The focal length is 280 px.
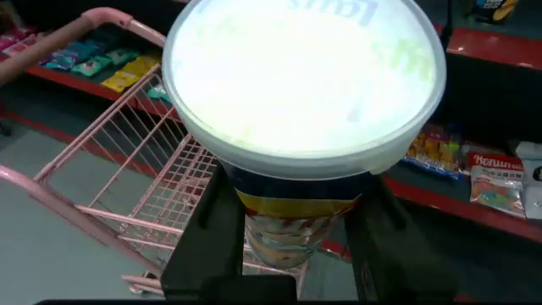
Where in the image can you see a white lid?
(306, 76)

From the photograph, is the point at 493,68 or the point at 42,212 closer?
the point at 493,68

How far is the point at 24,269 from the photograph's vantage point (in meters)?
1.12

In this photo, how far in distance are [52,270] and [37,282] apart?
0.198 ft

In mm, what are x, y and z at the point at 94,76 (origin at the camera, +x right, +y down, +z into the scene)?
(-678, -312, 1033)

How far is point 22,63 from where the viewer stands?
47.3 cm

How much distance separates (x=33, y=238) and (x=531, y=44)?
5.746 feet

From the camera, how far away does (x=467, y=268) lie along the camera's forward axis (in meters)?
1.01

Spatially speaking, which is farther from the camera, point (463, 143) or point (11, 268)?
point (11, 268)

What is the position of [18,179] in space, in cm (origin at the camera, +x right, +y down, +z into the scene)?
(-34.9, 2.9, 37.1)

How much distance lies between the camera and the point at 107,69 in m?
1.06

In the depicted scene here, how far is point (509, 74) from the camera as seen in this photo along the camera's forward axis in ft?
1.65

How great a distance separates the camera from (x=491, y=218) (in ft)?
2.30

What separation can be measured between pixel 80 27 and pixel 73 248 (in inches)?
39.72

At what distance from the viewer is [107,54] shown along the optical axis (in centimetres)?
110.0

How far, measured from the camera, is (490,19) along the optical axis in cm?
47.7

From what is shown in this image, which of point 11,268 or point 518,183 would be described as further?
point 11,268

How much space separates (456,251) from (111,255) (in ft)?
4.55
